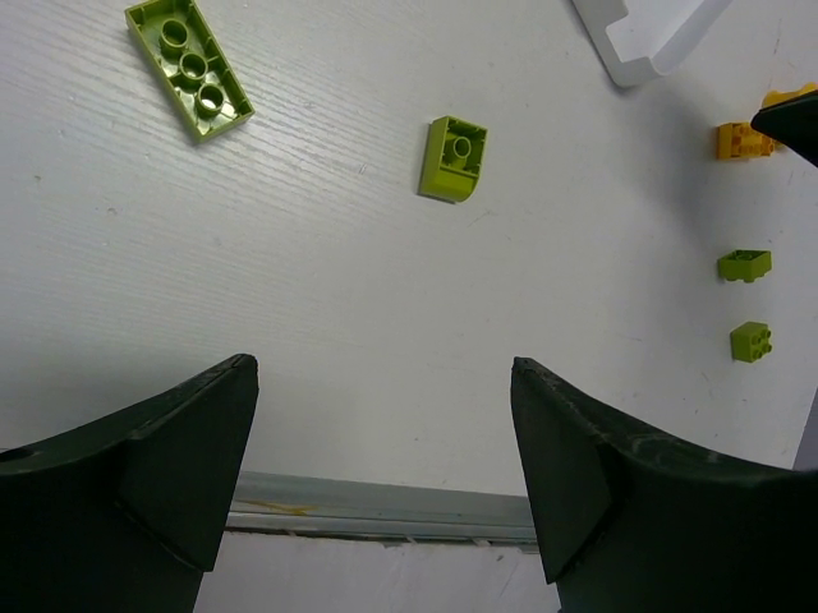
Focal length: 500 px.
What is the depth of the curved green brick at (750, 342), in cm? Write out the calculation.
True size ≈ 4.1 cm
Opposite edges: (748, 322), (752, 361)
Apparent size = √((752 − 748)² + (361 − 322)²) = 39 px
Depth = focal length × true size ÷ apparent size = 500 × 4.1 ÷ 39 = 52.6 cm
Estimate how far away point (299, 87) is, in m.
0.291
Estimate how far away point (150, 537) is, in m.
0.088
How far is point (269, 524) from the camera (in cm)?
32.8
